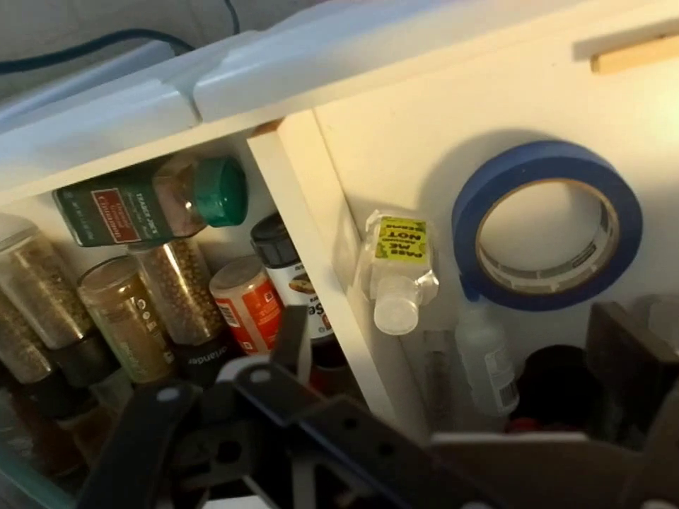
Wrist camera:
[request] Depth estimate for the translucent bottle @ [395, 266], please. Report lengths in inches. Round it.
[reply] Around 11 in.
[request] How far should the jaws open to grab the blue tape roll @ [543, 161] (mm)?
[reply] Around 104 mm.
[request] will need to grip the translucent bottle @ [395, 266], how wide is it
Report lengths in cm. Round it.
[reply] Around 5 cm.
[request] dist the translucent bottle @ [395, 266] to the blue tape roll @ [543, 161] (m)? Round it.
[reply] Around 0.10 m.
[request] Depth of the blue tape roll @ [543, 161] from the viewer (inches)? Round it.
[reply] Around 11 in.
